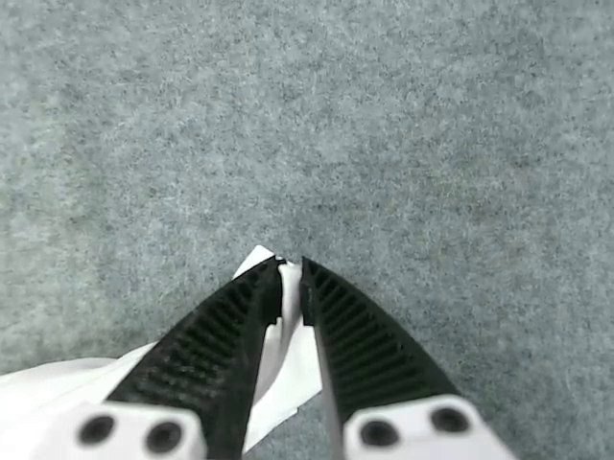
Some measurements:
Camera-to-point at [286, 34] range? Answer in a sentence.
I'd estimate 0.205 m.

Camera-to-point at [436, 172] range? Answer in a sentence.
I'd estimate 0.194 m.

Camera-to-point at [374, 92] range? Answer in a sentence.
I'd estimate 0.200 m.

Camera-to-point at [110, 195] range? Answer in a sentence.
I'd estimate 0.193 m.

Camera-to-point at [301, 208] range? Answer in a sentence.
I'd estimate 0.191 m.

Camera-to-point at [353, 67] range? Answer in a sentence.
I'd estimate 0.202 m.

